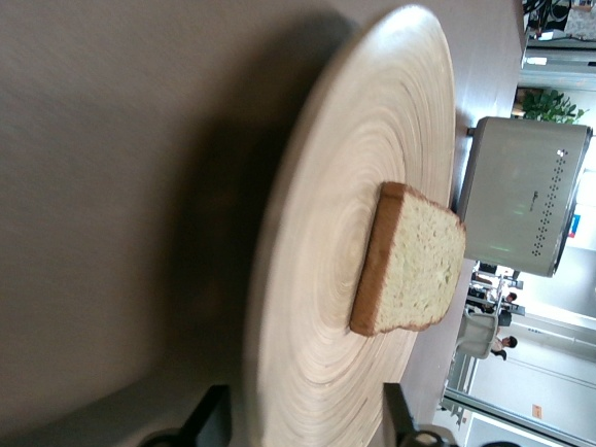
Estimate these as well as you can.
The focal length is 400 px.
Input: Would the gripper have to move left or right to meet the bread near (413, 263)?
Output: I'm going with right.
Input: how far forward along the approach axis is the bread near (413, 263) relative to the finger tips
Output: Estimated 147 millimeters.
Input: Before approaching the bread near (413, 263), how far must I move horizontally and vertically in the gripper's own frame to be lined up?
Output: It's 72 millimeters to the right and 41 millimeters up in the gripper's frame.
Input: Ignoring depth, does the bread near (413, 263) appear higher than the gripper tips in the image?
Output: Yes.
